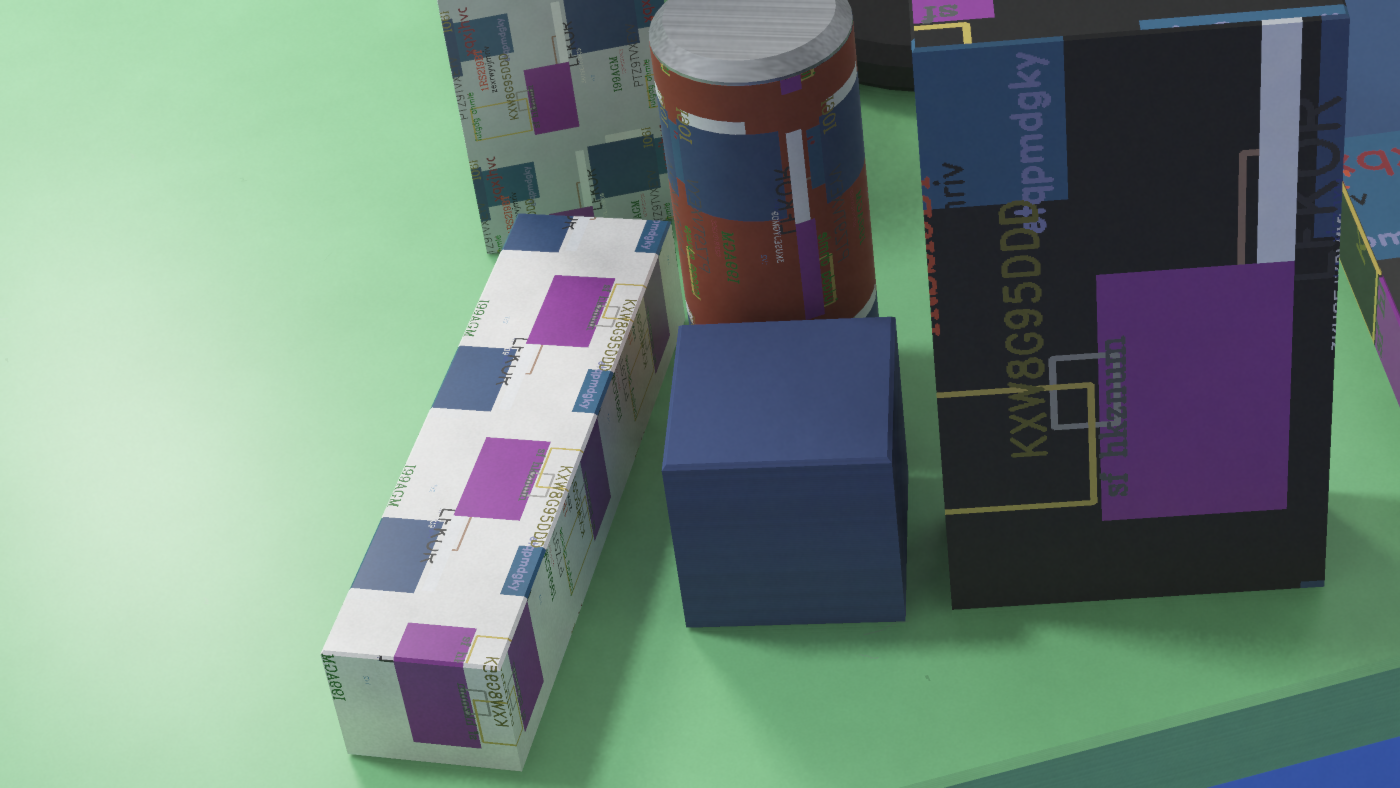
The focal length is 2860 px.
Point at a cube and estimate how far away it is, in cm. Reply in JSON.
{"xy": [788, 473], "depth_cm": 71.9}
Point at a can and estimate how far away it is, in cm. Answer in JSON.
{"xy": [765, 158], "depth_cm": 73.5}
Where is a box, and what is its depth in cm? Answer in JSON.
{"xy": [1132, 290], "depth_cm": 68.2}
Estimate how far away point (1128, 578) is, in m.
0.74
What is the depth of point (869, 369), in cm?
74.1
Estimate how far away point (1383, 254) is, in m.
0.81
